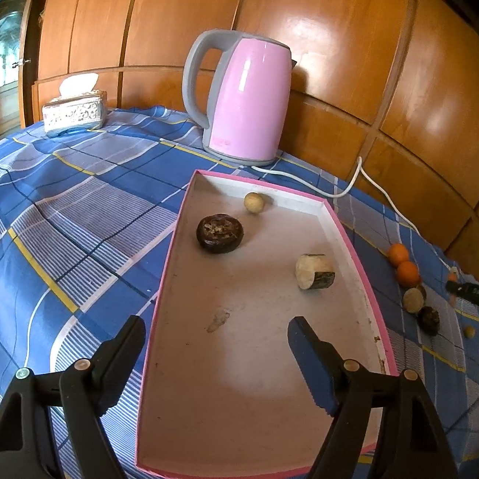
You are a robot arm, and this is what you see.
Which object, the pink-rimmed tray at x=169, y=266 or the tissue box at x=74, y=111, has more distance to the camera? The tissue box, it's more distant.
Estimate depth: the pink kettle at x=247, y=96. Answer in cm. Close to 29.3 cm.
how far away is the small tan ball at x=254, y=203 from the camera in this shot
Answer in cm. I'd say 26.2 cm.
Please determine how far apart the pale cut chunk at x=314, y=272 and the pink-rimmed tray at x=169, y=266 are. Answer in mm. About 123 mm, straight-line.
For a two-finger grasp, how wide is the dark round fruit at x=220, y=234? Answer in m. roughly 0.045 m
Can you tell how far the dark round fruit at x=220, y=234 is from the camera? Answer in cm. The dark round fruit at x=220, y=234 sits about 20.5 cm away.
